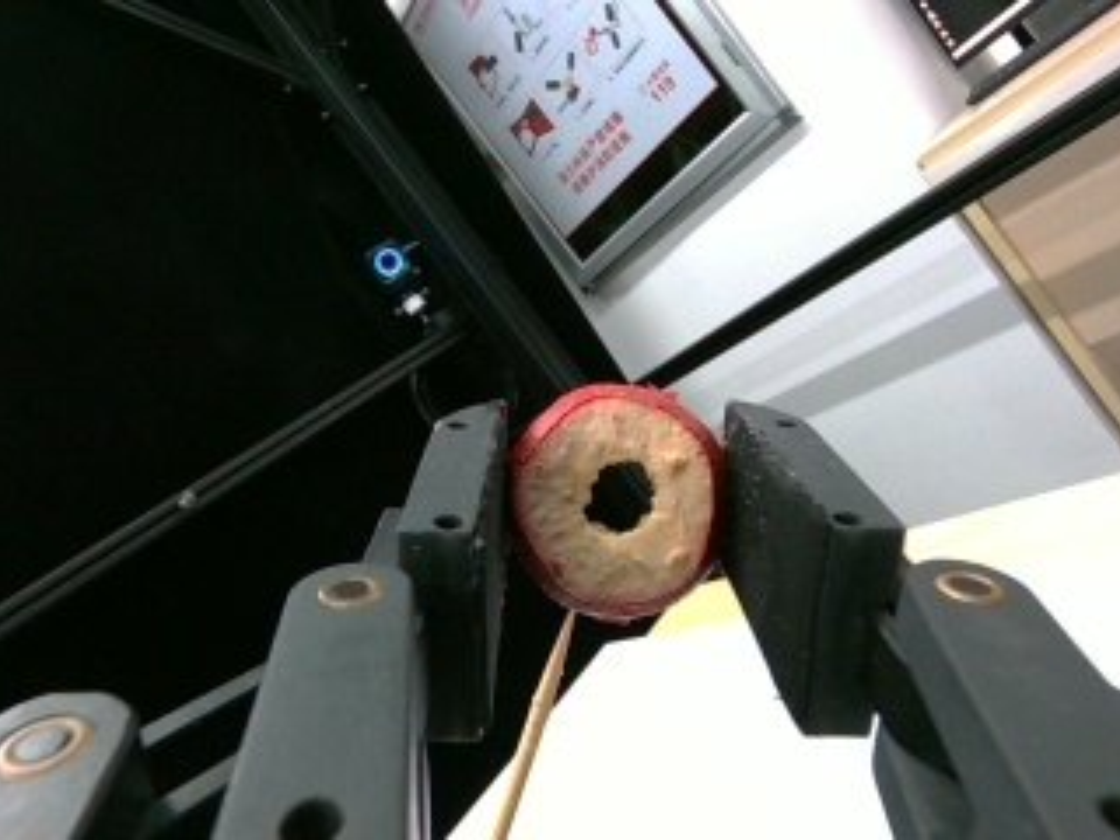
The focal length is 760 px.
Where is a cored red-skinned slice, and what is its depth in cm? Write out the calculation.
Location: (614, 572)
Opposite edges: (512, 504), (719, 504)
Apparent size = 719 - 512 = 207 px
True size: about 2.5 cm
Depth = focal length * true size / apparent size = 760 * 2.5 / 207 = 9.2 cm
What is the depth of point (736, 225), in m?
1.475
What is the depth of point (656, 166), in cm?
150.3
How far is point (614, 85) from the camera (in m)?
1.481
